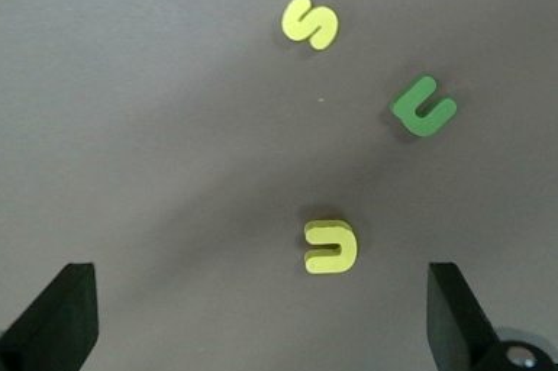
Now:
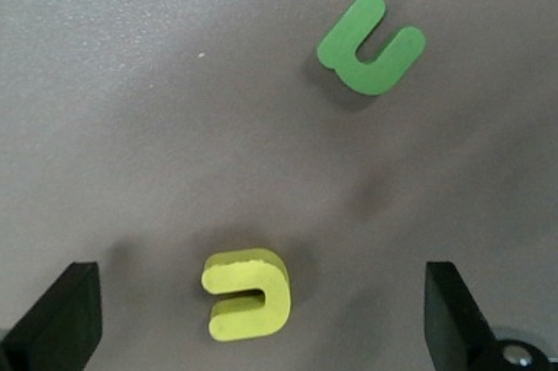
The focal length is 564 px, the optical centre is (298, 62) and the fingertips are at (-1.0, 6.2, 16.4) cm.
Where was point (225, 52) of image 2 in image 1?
[336, 100]
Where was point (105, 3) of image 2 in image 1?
[269, 65]
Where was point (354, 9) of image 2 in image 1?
[418, 85]
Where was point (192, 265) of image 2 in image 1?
[297, 226]
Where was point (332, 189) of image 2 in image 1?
[388, 188]
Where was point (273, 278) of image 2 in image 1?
[347, 238]
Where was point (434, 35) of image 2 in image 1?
[462, 105]
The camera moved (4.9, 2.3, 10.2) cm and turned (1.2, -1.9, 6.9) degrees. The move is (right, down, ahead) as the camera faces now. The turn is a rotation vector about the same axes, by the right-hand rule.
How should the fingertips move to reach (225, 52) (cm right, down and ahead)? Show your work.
Match in image 1: (336, 100)
Lens distortion: small
Corrected for the turn = (336, 100) rotated by (-1.2, 1.9, -6.9) degrees = (360, 106)
Disparity in x = 360 - 225 = 135 px
Pixels from centre = 360 - 298 = 62 px
Depth = (focal length × move right - pixels from centre × move ahead) / disparity = (564 × 4.9 - 62 × 10.2) / 135 = (2763.6 - 632.4) / 135 = 2131.2 / 135 = 15.8 cm
Right of the camera = (x - centre x) × depth / focal length = (225 - 298) × 15.8 / 564 = -2.0 cm
Down from the camera = (y - centre y) × depth / focal length = (52 - 62) × 15.8 / 564 = -0.3 cm
Offset = (right, down, depth) - fingertips = (-2.0, -0.3, 15.8) - (-1.0, 6.2, 16.4) = (-1.0, -6.5, -0.6) cm
Would the fingertips close on that exact spot? no
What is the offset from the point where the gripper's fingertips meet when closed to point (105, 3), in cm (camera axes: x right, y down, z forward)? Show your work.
Match in image 1: (269, 65)
Lens distortion: small
Corrected for the turn = (269, 65) rotated by (-1.2, 1.9, -6.9) degrees = (289, 79)
Disparity in x = 289 - 105 = 184 px
Pixels from centre = 289 - 298 = -9 px
Depth = (focal length × move right - pixels from centre × move ahead) / disparity = (564 × 4.9 - (-9) × 10.2) / 184 = (2763.6 - (-91.8)) / 184 = 2855.4 / 184 = 15.5 cm
Right of the camera = (x - centre x) × depth / focal length = (105 - 298) × 15.5 / 564 = -5.3 cm
Down from the camera = (y - centre y) × depth / focal length = (3 - 62) × 15.5 / 564 = -1.6 cm
Offset = (right, down, depth) - fingertips = (-5.3, -1.6, 15.5) - (-1.0, 6.2, 16.4) = (-4.3, -7.8, -0.9) cm
Would the fingertips close on that exact spot? no
